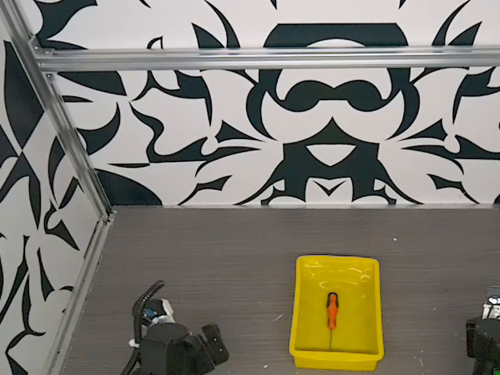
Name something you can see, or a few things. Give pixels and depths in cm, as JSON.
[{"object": "orange black screwdriver", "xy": [333, 300], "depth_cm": 102.6}, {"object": "yellow plastic bin", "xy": [355, 342], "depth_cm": 99.1}]
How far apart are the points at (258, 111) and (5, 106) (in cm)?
49.2
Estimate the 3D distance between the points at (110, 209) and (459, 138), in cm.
91.7
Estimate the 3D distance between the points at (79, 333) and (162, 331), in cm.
46.3
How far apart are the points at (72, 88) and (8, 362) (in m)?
0.576
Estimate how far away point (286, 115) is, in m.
1.077
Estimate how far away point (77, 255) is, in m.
1.187
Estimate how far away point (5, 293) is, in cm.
89.8
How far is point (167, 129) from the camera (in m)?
1.114
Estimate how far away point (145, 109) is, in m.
1.057
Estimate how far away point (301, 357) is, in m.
0.908
